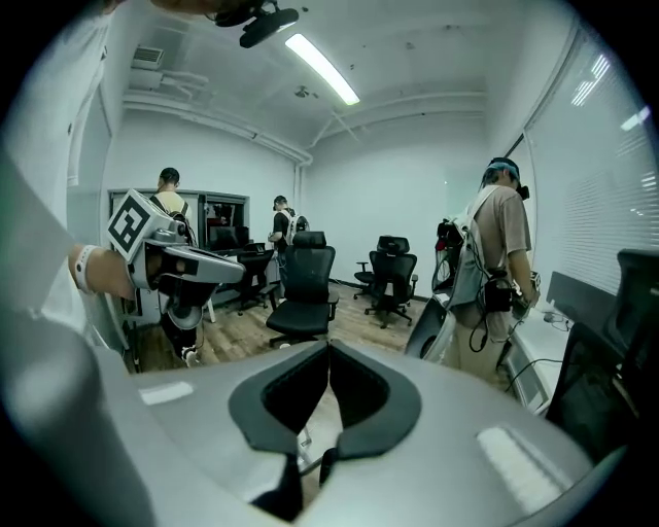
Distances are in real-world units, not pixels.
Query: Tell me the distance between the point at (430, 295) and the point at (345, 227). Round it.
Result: Somewhere around 2.1 meters.
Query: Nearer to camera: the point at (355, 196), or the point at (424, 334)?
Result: The point at (424, 334), it seems.
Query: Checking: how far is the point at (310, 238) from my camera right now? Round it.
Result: Estimated at 1.6 meters.
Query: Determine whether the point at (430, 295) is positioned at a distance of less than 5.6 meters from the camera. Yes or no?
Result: Yes
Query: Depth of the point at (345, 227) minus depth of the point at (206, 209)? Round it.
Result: It's 1.1 meters farther away.
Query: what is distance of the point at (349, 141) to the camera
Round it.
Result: It's 2.8 meters away.
